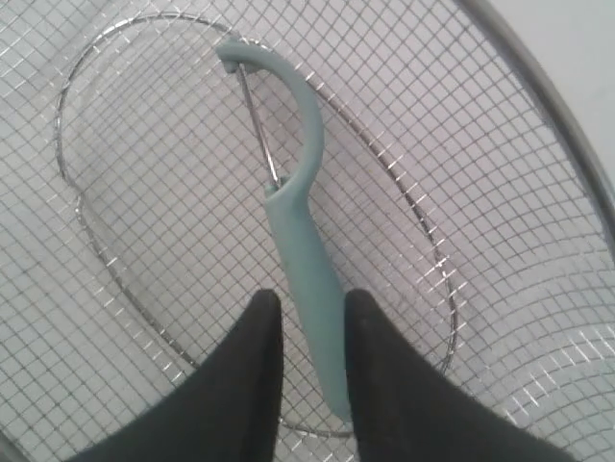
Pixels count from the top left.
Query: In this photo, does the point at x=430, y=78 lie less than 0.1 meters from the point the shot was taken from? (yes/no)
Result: No.
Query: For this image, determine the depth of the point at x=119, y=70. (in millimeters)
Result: 205 millimeters, roughly.
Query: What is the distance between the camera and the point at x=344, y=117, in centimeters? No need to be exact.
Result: It's 20 centimeters away.
